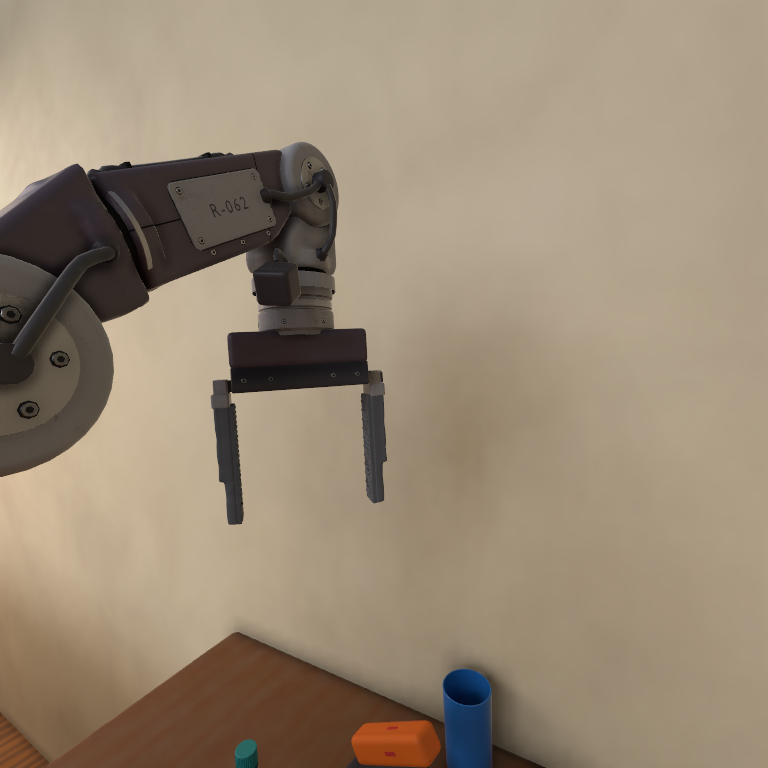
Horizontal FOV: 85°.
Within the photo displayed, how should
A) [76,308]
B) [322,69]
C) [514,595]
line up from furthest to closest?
[322,69] → [514,595] → [76,308]

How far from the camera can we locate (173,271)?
0.240 m

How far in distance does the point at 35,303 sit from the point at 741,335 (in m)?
0.608

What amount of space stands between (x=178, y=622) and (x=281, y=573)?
1.430 feet

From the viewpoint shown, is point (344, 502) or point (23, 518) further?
point (23, 518)

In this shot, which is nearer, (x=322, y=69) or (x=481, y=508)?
(x=481, y=508)

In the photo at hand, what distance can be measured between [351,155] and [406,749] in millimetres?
838

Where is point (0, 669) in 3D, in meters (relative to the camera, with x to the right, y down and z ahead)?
(-1.647, 1.226, 1.797)

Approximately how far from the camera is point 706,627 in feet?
1.627

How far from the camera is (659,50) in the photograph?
1.563 feet

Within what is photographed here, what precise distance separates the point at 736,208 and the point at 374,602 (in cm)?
76.1

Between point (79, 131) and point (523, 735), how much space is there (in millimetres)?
1663

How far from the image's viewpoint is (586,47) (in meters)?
0.513

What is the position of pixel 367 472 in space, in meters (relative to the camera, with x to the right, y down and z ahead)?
(-0.015, 0.082, 0.388)

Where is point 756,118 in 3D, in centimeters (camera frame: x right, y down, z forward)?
(39.1, -27.9, 43.9)

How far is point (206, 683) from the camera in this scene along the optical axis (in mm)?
795

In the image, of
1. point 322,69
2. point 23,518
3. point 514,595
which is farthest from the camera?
point 23,518

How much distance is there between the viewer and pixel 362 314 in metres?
0.710

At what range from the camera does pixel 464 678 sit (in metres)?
0.642

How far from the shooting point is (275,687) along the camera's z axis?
0.777 metres

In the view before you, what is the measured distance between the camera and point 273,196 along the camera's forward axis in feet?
0.978

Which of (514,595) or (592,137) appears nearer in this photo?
(592,137)

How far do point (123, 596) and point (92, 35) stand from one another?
4.928 feet
